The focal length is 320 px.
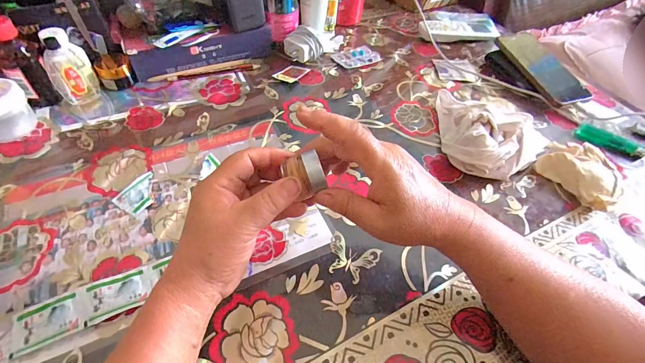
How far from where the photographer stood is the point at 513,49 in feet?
1.788

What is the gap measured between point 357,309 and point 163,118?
1.149 feet

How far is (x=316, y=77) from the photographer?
20.07 inches

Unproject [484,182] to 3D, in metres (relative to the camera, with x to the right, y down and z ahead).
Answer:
(0.204, 0.001, 0.400)

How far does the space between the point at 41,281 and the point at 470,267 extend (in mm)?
377

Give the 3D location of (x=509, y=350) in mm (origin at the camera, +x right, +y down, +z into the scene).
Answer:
(164, 148, 278)

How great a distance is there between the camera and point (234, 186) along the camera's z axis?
0.241 metres

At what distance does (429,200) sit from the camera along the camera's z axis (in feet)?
0.769

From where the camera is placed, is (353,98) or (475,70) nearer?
(353,98)

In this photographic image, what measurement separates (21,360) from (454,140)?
1.534 ft

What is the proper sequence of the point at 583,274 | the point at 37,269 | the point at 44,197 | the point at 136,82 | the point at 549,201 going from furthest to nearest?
the point at 136,82, the point at 549,201, the point at 44,197, the point at 37,269, the point at 583,274

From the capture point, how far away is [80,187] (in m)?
0.355

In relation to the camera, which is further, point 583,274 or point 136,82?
point 136,82

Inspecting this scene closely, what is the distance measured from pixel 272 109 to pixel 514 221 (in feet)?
1.127

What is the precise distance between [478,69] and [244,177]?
502 millimetres

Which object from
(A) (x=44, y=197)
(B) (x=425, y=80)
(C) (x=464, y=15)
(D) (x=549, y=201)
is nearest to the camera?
(A) (x=44, y=197)

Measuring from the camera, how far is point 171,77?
0.482m

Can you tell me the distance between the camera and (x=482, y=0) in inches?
27.77

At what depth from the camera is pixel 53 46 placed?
0.386m

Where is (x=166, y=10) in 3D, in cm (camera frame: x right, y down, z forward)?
(-22.1, -24.3, 45.3)

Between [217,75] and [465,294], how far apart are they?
0.450m

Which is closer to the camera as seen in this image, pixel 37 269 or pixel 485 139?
pixel 37 269

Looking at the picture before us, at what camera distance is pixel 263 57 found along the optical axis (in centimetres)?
53.8
